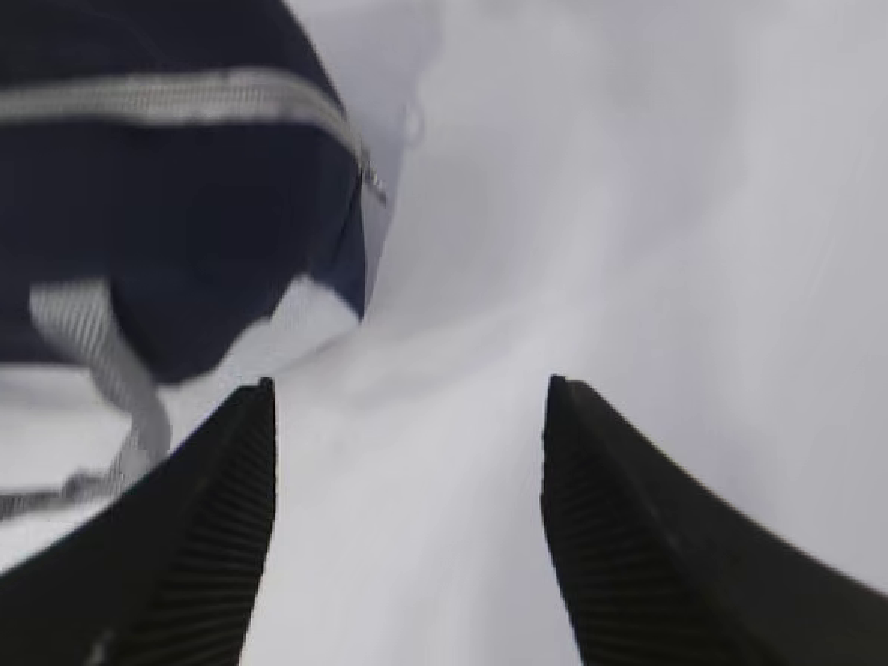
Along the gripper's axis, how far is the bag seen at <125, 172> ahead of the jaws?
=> approx. 67 millimetres
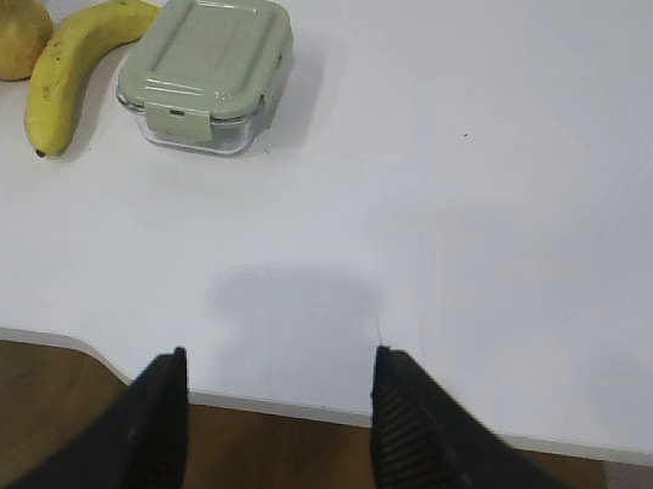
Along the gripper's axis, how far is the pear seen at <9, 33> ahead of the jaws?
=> approx. 391 millimetres
